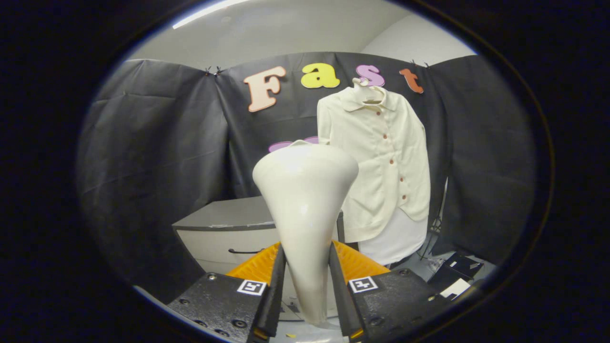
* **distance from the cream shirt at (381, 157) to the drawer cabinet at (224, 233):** 0.54 metres.
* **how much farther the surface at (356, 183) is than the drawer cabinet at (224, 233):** 0.11 metres.
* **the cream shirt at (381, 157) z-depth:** 0.47 metres.
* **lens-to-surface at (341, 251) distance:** 0.11 metres.
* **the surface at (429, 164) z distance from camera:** 0.79 metres.
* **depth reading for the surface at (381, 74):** 0.73 metres.
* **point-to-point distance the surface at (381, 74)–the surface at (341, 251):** 1.15 metres.
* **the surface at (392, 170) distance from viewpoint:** 0.47 metres.
